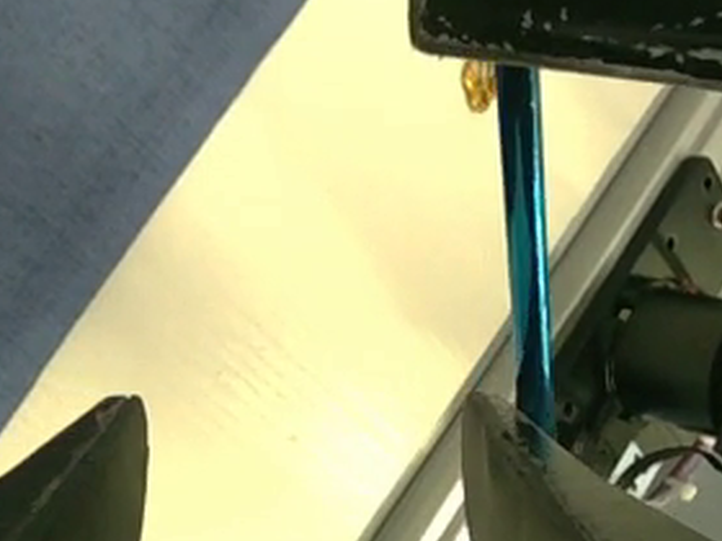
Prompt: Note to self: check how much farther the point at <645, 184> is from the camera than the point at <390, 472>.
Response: 80 mm

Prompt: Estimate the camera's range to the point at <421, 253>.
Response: 404 mm

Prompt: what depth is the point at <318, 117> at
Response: 358 mm

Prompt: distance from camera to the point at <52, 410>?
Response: 305 mm

